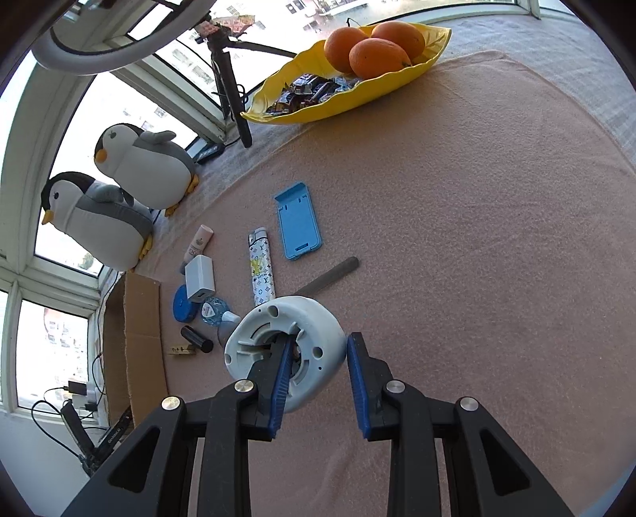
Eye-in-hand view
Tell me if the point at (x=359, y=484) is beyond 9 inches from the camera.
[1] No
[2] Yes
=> [1]
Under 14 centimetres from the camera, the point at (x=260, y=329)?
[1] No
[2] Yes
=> [2]
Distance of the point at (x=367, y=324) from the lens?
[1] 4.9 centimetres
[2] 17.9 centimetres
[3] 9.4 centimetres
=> [2]
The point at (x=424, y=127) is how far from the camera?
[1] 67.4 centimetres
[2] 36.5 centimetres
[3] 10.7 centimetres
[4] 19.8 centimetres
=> [4]
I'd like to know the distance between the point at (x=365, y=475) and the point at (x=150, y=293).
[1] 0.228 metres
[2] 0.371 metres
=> [2]
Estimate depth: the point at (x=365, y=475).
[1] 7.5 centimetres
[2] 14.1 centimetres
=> [2]
